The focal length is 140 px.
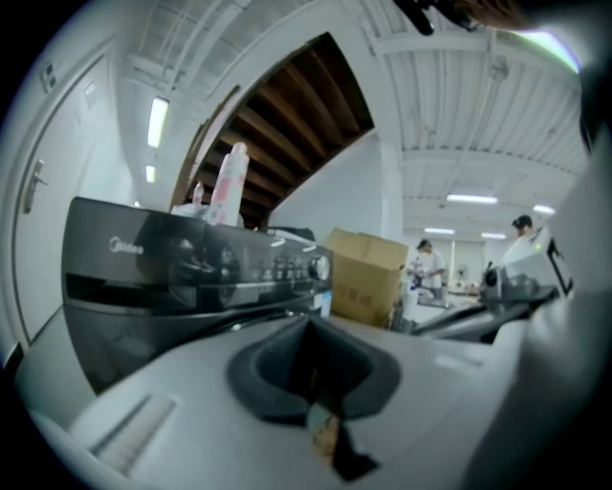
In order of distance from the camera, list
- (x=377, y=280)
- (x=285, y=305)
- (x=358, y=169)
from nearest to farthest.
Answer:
(x=285, y=305), (x=377, y=280), (x=358, y=169)

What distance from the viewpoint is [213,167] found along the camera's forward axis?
128.0 cm

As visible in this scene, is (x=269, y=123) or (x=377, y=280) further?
(x=269, y=123)

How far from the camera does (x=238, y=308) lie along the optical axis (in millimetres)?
208

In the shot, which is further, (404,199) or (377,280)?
(404,199)

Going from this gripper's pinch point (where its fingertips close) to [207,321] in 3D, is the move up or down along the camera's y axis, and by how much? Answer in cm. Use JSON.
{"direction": "down", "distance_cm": 5.7}

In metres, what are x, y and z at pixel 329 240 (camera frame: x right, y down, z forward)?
(0.163, -0.033, 1.038)

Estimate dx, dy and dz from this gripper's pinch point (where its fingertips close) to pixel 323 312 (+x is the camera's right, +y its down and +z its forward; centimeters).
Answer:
(4.2, 15.1, 30.1)

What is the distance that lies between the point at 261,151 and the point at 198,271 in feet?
5.50

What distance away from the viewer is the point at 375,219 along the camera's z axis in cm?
150.0

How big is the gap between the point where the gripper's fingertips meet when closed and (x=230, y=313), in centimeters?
16.4

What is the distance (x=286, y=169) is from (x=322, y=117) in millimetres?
788

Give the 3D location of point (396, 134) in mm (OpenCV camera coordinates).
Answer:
(1077, -1340, 1311)

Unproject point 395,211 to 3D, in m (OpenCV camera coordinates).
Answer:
(1.487, -0.561, 2.167)

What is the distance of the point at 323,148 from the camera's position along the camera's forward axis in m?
1.63

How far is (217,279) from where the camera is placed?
0.607 ft

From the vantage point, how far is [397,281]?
73.4 centimetres

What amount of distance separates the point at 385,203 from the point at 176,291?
6.164ft

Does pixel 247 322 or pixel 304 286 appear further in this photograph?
pixel 304 286

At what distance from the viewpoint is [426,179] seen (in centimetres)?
236.0

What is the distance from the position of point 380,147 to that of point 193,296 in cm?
211.8

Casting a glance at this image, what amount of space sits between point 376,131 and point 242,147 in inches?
76.29

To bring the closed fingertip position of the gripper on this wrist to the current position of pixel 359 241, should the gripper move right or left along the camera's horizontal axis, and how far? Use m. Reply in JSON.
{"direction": "right", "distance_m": 0.357}

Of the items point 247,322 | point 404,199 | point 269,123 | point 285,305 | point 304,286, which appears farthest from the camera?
point 404,199

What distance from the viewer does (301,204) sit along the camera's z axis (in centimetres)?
203.6

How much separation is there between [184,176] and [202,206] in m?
0.97

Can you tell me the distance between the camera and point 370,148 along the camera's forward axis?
1.53 m
